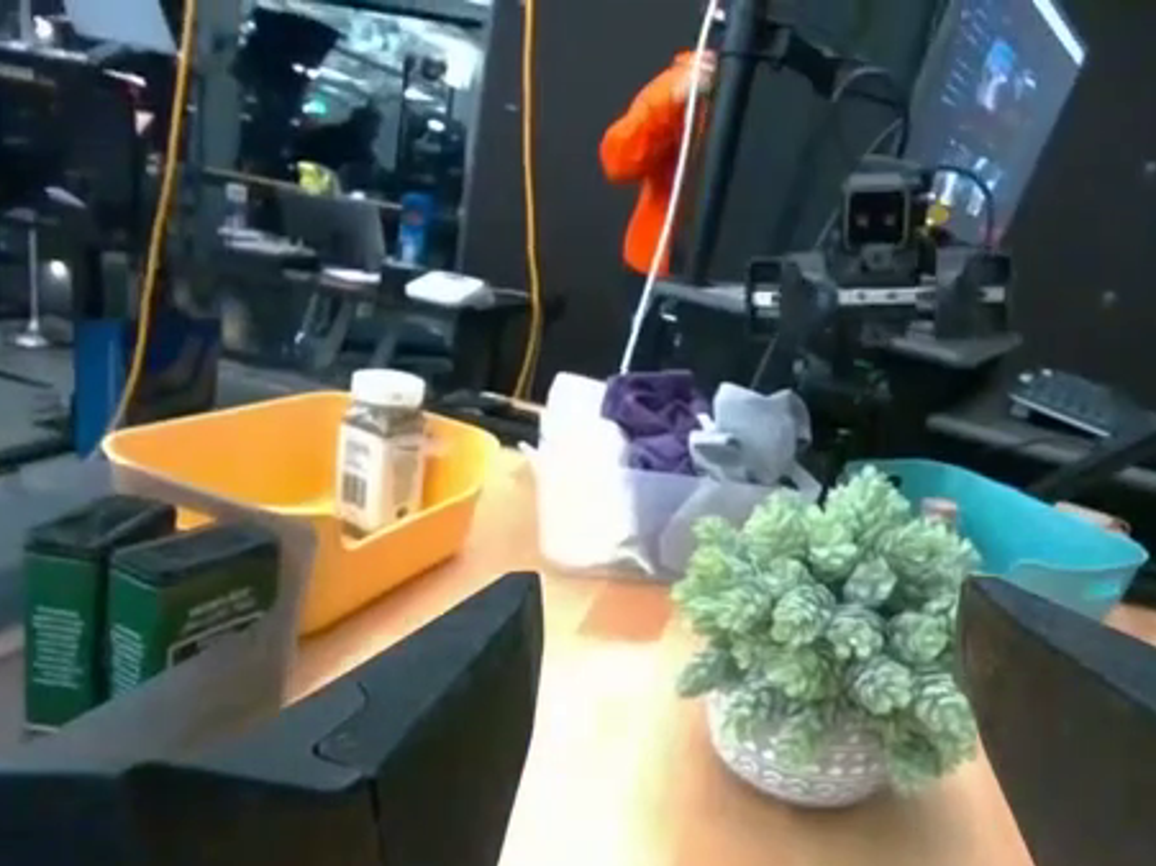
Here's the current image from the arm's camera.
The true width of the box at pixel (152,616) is 4.5 centimetres.
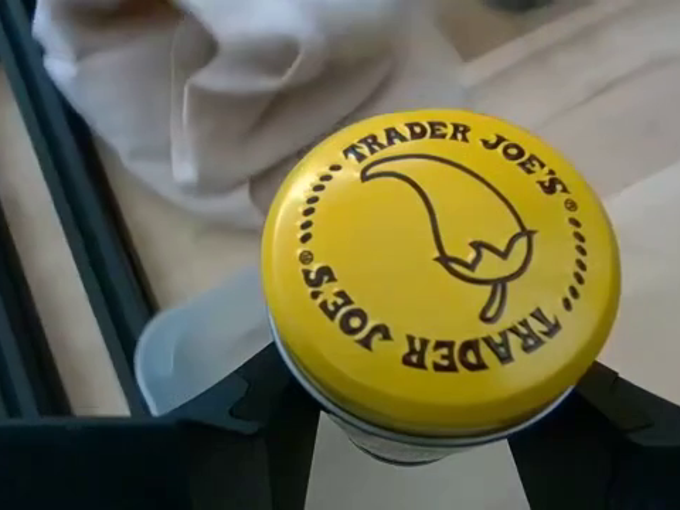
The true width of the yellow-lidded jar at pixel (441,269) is 4.8 centimetres.
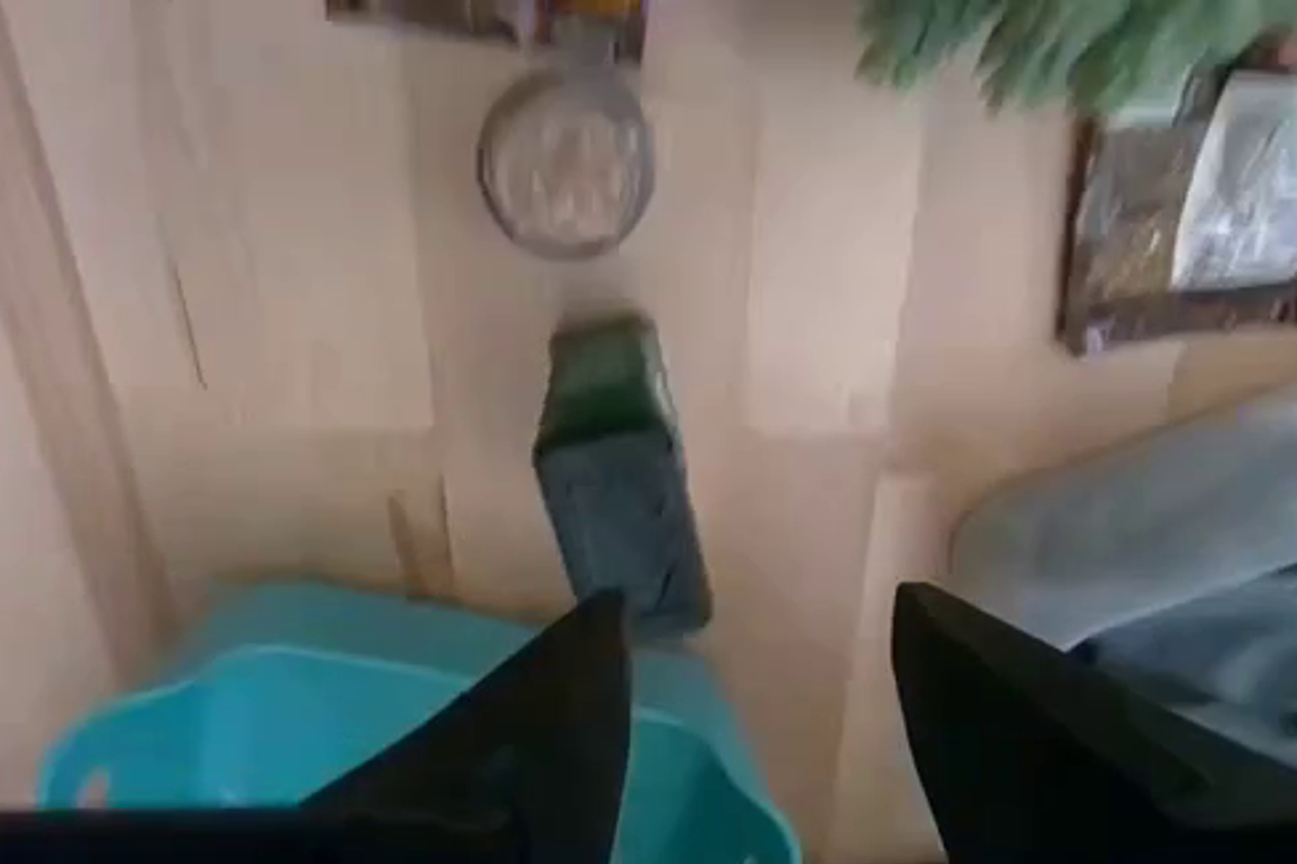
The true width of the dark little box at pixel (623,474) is 3.2 centimetres.
